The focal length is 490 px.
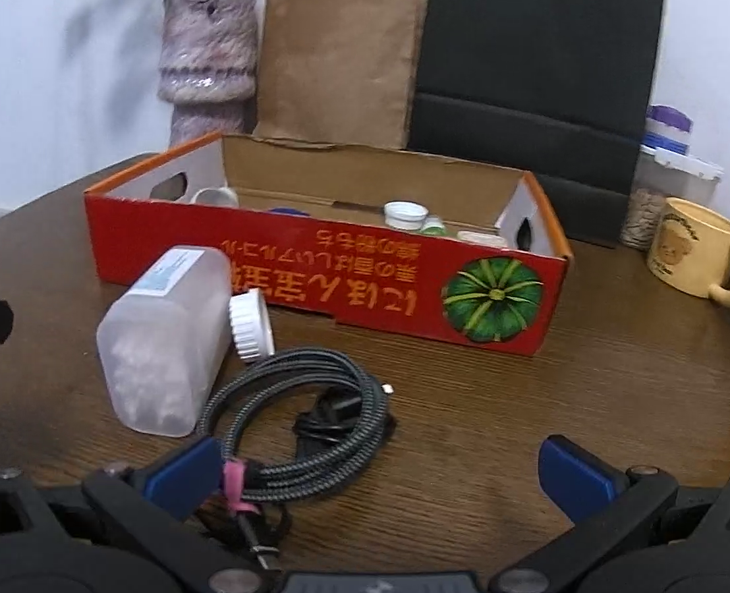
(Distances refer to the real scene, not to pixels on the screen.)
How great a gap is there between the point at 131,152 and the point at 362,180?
499 mm

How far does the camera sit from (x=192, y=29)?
0.508 metres

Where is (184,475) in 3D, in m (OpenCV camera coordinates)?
(-0.043, 0.041, 0.104)

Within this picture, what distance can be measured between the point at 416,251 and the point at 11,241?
0.410m

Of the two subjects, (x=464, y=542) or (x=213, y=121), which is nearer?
(x=464, y=542)

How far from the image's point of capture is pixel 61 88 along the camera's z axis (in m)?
0.732

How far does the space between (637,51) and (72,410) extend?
1.858ft

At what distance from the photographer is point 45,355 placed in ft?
0.844

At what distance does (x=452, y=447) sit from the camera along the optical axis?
229mm

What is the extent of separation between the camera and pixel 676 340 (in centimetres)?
33.8

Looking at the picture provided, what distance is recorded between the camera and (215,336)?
0.791 ft

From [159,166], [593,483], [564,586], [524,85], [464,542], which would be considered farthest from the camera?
[524,85]

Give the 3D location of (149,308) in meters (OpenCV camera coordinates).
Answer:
(-0.093, 0.004, 0.198)

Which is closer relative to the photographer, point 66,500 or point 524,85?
point 66,500

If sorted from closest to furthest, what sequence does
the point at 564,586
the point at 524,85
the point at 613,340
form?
the point at 564,586 < the point at 613,340 < the point at 524,85

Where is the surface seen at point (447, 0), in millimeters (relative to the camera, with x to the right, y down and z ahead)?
(83, -313, 444)

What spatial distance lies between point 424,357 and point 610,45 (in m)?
0.388

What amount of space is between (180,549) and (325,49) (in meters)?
0.591

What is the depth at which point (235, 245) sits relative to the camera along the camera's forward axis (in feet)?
0.983

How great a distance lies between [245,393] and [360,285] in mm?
97

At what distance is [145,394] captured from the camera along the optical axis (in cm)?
20.2

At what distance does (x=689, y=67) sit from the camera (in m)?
0.480

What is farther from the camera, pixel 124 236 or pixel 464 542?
pixel 124 236
